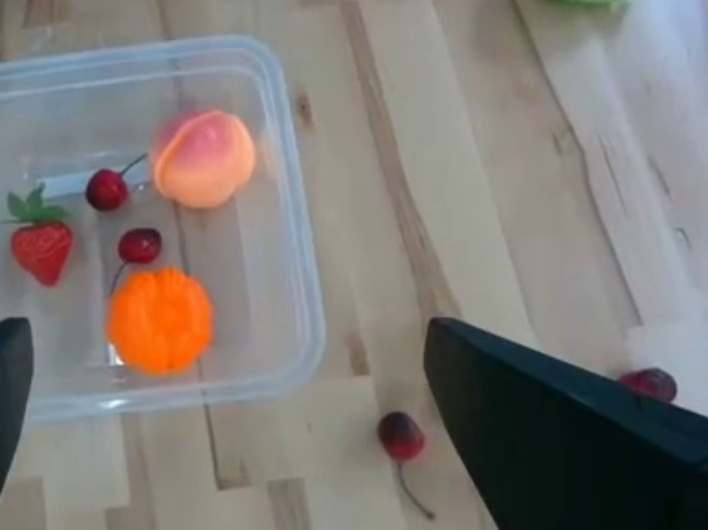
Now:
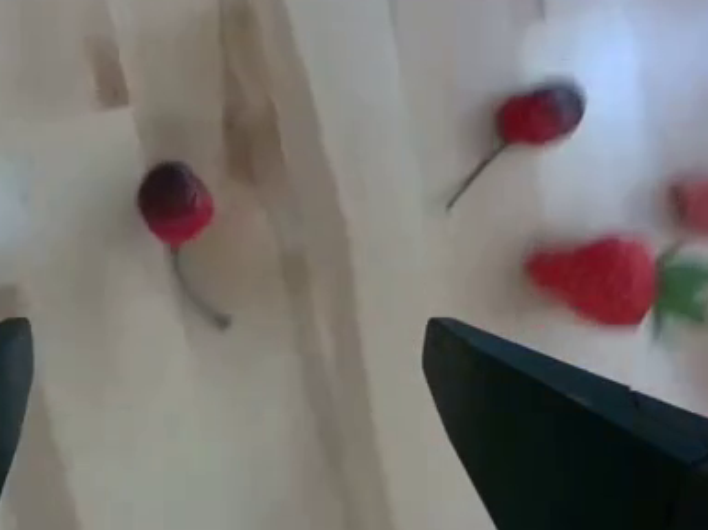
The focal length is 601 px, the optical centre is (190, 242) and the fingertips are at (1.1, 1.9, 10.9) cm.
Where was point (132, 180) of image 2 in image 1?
[372, 420]
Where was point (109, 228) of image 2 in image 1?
[355, 447]
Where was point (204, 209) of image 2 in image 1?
[419, 441]
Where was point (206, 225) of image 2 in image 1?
[420, 451]
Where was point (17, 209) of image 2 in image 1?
[304, 434]
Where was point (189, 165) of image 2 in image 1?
[408, 414]
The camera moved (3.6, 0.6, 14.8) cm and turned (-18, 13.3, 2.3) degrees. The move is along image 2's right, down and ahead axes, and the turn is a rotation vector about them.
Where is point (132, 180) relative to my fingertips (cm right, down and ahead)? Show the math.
Same point in image 1: (372, 420)
Lens distortion: small
Corrected for the turn = (372, 420) rotated by (18, -13.3, -2.3) degrees = (225, 218)
Shift in x = 225 - 132 = 93 px
Pixels from centre = 225 - 190 = 35 px
Depth = (focal length · move right - pixels from centre · move ahead) / shift = (601 · 3.6 - 35 · 14.8) / 93 = (2163.6 - 518) / 93 = 1645.6 / 93 = 17.7 cm
Right of the camera = (x - centre x) · depth / focal length = (132 - 190) · 17.7 / 601 = -1.7 cm
Down from the camera = (y - centre y) · depth / focal length = (180 - 242) · 17.7 / 601 = -1.8 cm
From the fingertips = (right, down, depth) - fingertips = (-1.7, -1.8, 17.7) - (1.1, 1.9, 10.9) = (-2.8, -3.7, 6.8) cm
If I closed now, would that point be between the fingertips? no
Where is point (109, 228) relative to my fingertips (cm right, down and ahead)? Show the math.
Same point in image 1: (355, 447)
Lens distortion: small
Corrected for the turn = (355, 447) rotated by (18, -13.3, -2.3) degrees = (210, 243)
Shift in x = 210 - 109 = 101 px
Pixels from centre = 210 - 190 = 20 px
Depth = (focal length · move right - pixels from centre · move ahead) / shift = (601 · 3.6 - 20 · 14.8) / 101 = (2163.6 - 296) / 101 = 1867.6 / 101 = 18.5 cm
Right of the camera = (x - centre x) · depth / focal length = (109 - 190) · 18.5 / 601 = -2.5 cm
Down from the camera = (y - centre y) · depth / focal length = (228 - 242) · 18.5 / 601 = -0.4 cm
From the fingertips = (right, down, depth) - fingertips = (-2.5, -0.4, 18.5) - (1.1, 1.9, 10.9) = (-3.6, -2.3, 7.6) cm
If I closed now, would that point be between the fingertips? no
